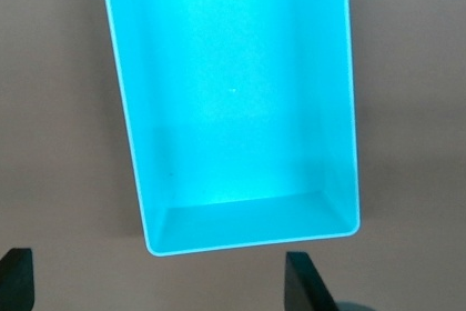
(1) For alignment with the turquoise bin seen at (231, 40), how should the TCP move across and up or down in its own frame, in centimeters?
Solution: 6.5 cm to the right, 9.3 cm up
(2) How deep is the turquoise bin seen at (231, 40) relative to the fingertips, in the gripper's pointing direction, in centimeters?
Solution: 38.8 cm
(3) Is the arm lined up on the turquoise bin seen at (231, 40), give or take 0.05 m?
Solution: No
